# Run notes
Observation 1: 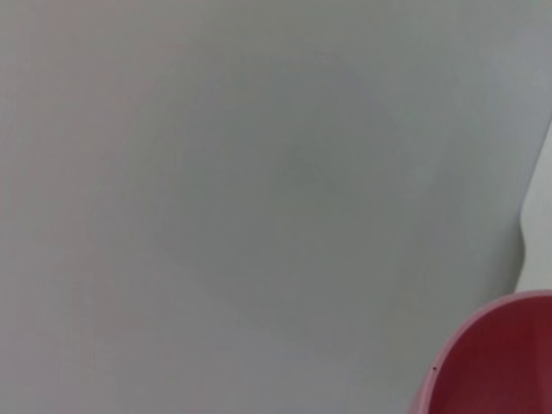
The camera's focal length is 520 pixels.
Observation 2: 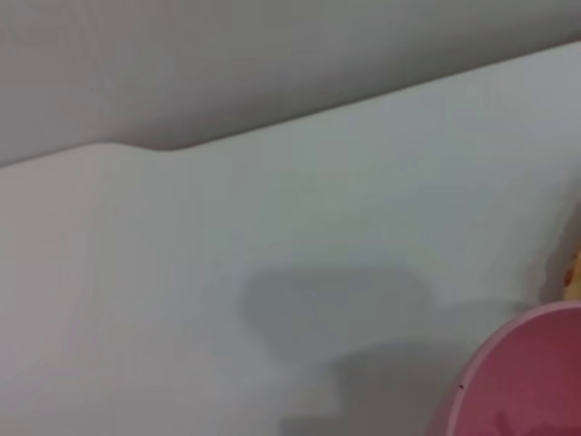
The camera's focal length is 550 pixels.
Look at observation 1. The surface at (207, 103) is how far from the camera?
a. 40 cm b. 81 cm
a
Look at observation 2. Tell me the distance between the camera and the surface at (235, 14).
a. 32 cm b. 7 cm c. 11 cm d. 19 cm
a
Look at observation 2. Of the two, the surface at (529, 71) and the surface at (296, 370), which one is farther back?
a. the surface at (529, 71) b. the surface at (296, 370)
a
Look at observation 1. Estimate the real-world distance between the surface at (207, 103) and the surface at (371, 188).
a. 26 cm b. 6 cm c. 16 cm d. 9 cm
c
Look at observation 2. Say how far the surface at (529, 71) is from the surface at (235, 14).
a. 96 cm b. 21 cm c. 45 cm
b
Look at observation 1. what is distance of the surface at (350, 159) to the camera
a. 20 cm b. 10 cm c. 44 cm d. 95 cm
c
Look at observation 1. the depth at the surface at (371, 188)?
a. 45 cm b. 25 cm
a
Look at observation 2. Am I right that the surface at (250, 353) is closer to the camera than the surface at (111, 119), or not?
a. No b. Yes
b
